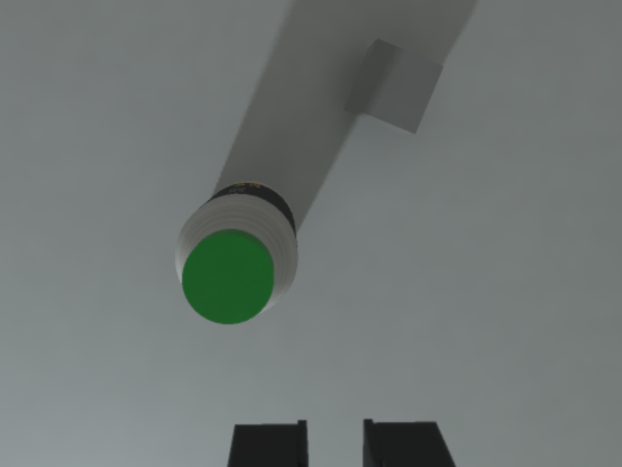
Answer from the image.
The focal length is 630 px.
How much distance lies between pixel (531, 250) and the bottle at (237, 253), point to point?
Around 0.192 metres.
If you measured from the camera, would pixel (517, 324) or the bottle at (237, 253) be closer?
the bottle at (237, 253)
what is distance of pixel (531, 250) to the camera
Somewhere near 0.337 metres.
Looking at this photo, would you say pixel (215, 448) is nearer to the camera than pixel (368, 88)?
no
Would pixel (325, 382) be more than 0.21 metres from the camera in this shot?
yes
I'd like the distance from the camera to pixel (320, 95).
Maybe 0.320 metres.
